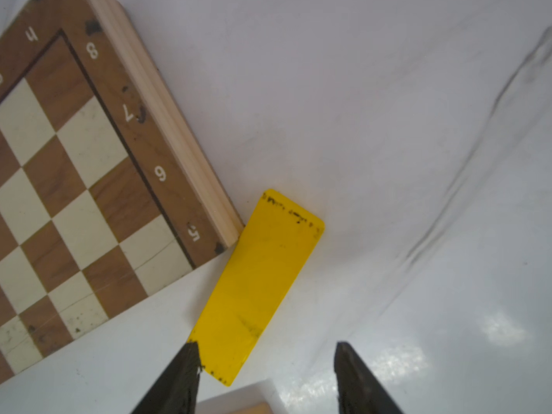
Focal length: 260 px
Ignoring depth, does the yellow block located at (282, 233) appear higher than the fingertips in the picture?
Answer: yes
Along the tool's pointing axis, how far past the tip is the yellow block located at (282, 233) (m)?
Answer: 0.037 m
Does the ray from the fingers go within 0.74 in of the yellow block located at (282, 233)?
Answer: no
